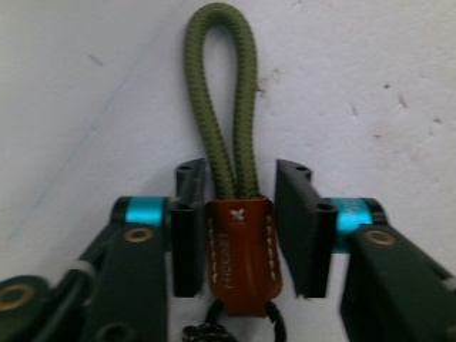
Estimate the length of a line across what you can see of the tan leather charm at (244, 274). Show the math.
Actual size ≈ 3.7 cm
Edges: (240, 200), (247, 315)
Size in the image = √((247 − 240)² + (315 − 200)²) = 115 px
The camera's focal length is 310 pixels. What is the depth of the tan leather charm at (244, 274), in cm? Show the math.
Distance from the camera = focal length × actual size ÷ size in the image = 310 × 3.7 ÷ 115 = 10.0 cm
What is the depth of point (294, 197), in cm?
7.9
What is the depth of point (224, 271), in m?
0.099
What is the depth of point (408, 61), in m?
0.121
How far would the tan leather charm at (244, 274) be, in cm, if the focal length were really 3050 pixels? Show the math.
Distance from the camera = focal length × actual size ÷ size in the image = 3050 × 3.7 ÷ 115 = 98.1 cm
